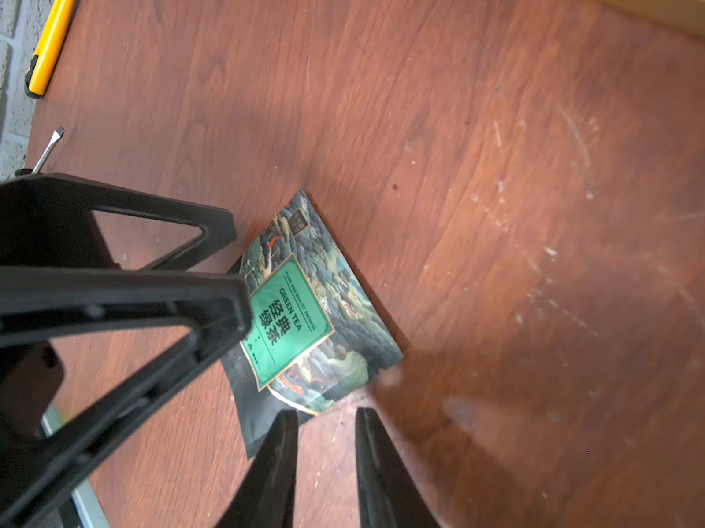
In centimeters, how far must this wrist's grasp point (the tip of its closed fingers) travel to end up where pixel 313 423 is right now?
3.5

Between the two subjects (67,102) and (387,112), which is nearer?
(387,112)

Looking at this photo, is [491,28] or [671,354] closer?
[671,354]

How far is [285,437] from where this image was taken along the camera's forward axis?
0.264ft

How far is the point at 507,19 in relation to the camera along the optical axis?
0.10 m

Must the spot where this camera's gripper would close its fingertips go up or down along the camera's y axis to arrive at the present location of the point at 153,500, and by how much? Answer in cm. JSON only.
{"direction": "down", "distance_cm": 8.7}

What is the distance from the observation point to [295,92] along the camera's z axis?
0.447 feet

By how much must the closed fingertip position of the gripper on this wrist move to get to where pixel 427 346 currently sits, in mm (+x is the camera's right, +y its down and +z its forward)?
(33, -23, 11)

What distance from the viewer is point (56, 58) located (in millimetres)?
303

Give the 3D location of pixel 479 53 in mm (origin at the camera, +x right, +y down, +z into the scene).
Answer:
(42, -66, 102)

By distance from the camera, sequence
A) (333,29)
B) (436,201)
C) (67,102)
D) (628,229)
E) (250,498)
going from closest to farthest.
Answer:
(250,498) → (628,229) → (436,201) → (333,29) → (67,102)

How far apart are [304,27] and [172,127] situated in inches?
4.18

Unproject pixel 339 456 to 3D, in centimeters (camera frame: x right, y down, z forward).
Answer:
(-0.6, 7.2, 12.0)

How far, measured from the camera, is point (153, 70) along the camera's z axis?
197mm

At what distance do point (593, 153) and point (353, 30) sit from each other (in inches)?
3.90

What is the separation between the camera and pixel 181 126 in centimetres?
17.8

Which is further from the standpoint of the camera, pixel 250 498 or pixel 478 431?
pixel 478 431

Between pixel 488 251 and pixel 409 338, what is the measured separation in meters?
0.04

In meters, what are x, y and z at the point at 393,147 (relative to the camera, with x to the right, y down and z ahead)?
(0.015, -0.042, 0.114)

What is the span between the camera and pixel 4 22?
1.101 feet

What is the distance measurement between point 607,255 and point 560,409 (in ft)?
0.14

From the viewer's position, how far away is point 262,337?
0.14 meters

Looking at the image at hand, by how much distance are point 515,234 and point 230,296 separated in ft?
0.28

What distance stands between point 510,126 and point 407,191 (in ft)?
0.12

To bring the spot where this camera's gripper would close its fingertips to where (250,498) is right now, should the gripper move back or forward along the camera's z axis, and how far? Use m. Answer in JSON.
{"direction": "back", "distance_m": 0.034}

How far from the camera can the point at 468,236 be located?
102 mm

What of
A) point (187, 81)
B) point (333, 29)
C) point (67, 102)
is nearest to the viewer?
point (333, 29)
